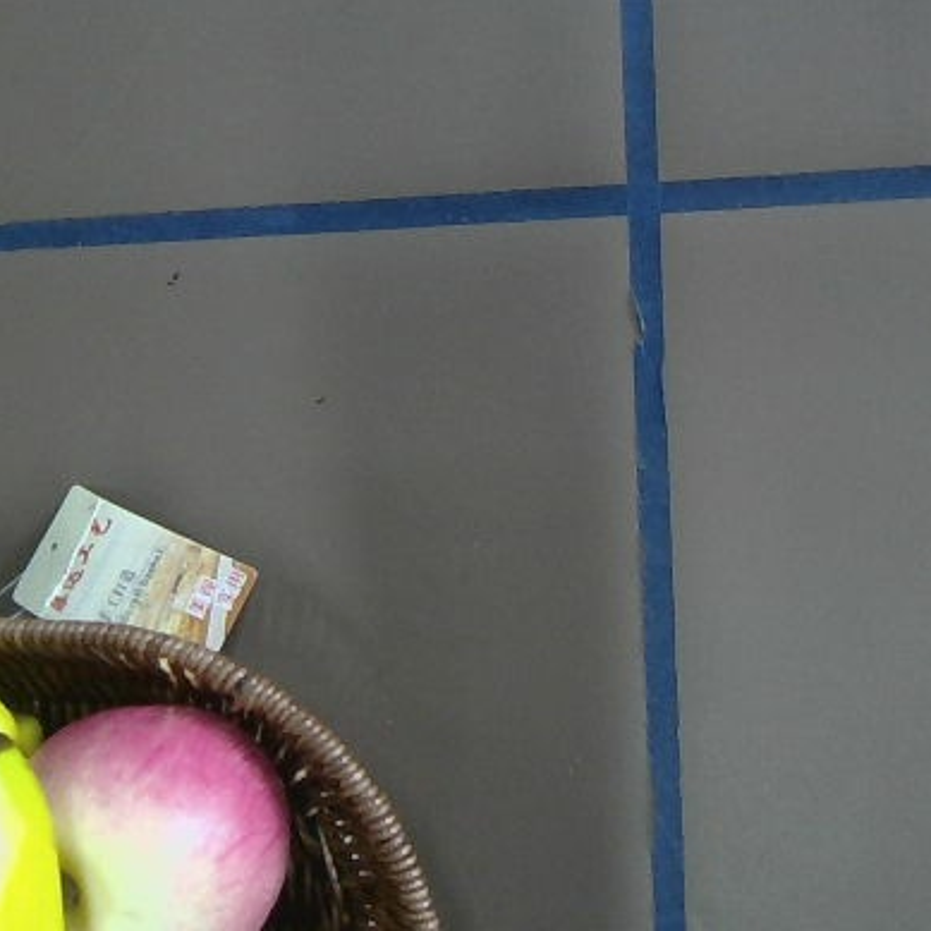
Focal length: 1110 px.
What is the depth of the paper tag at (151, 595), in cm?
38.0
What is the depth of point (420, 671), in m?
0.36
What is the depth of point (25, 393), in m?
0.38
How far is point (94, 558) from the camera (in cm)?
36.6
